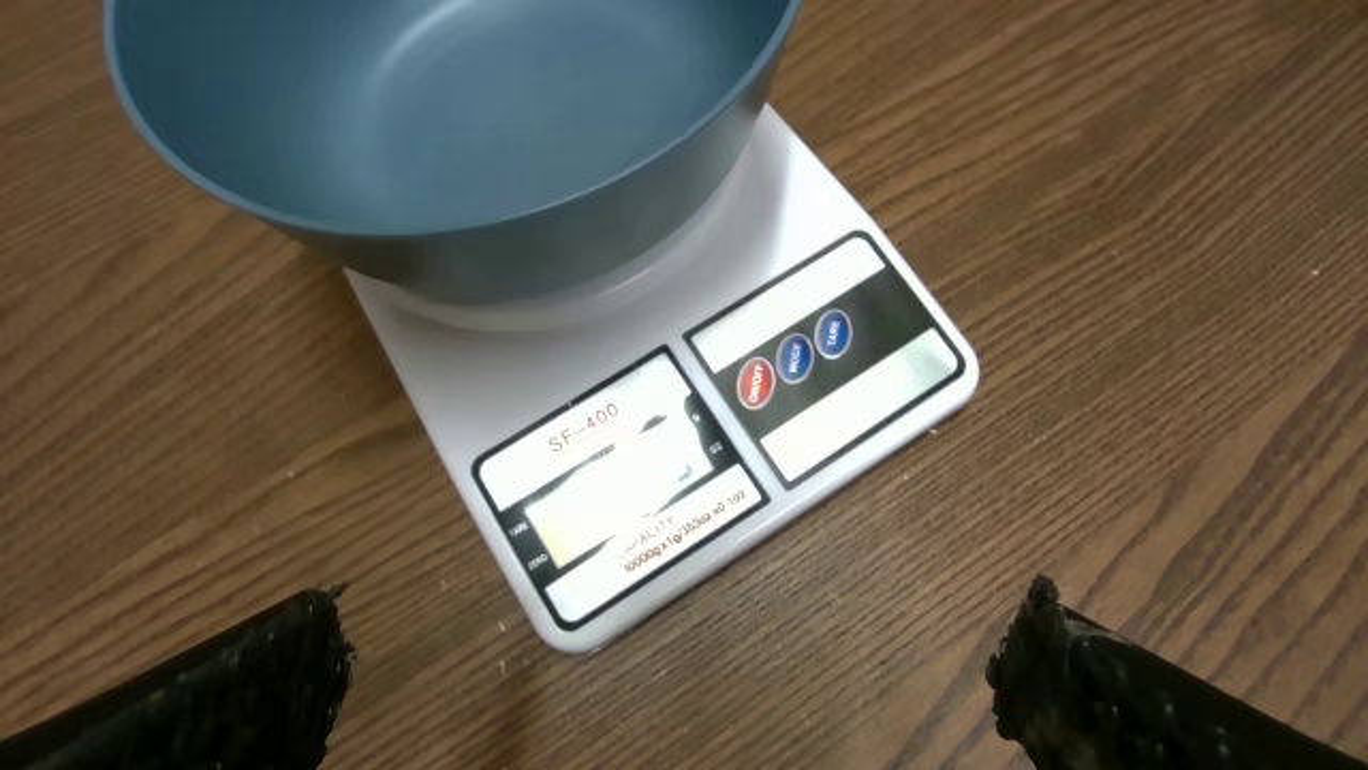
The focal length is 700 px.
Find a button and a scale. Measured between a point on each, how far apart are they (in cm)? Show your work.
Button: at (757, 373), depth ~ 20.7 cm
Scale: at (653, 407), depth ~ 20.4 cm
Gap in the image plane ~ 3.3 cm
Depth gap = 20.7 - 20.4 = 0.3 cm
Total distance = sqrt(gap in the image plane**2 + depth gap**2) = sqrt(3.3**2 + 0.3**2) = 3.3 cm
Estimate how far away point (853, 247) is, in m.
0.219
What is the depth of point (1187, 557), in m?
0.200
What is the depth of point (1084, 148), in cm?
25.4
